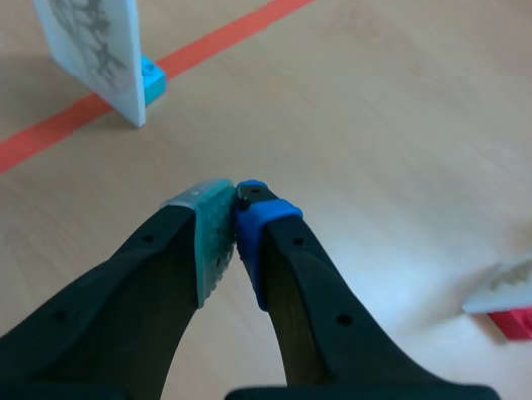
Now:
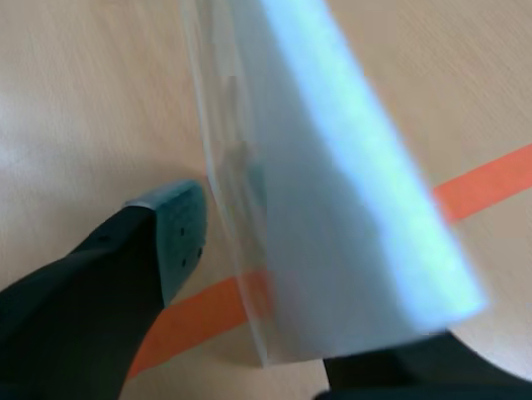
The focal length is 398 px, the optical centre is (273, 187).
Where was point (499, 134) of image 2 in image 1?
[241, 4]
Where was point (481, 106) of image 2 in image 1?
out of view
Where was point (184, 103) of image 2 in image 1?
[31, 11]
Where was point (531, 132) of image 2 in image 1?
[260, 1]
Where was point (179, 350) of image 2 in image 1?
[61, 140]
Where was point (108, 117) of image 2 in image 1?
out of view
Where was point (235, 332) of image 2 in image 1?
[94, 125]
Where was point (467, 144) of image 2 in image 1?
[222, 12]
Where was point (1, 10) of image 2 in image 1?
out of view
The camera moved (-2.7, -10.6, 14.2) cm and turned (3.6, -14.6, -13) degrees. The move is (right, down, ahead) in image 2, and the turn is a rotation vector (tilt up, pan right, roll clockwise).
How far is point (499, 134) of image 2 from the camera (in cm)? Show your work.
Match in image 1: (241, 4)
Lens distortion: small
Without the rotation = (241, 4) rotated by (-3.6, 14.6, 13) degrees = (381, 38)
Shift in x = 381 − 499 = -118 px
Pixels from centre = 381 − 273 = 108 px
Depth = (focal length × move right − pixels from centre × move ahead) ÷ shift = (398 × (-2.7) − 108 × 14.2) ÷ (-118) = (-1074.6 − 1533.6) ÷ (-118) = -2608.2 ÷ (-118) = 22.1 cm
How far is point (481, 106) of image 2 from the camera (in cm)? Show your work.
Match in image 1: out of view, so can't triangulate
Depth by eye ≈ 22.3 cm
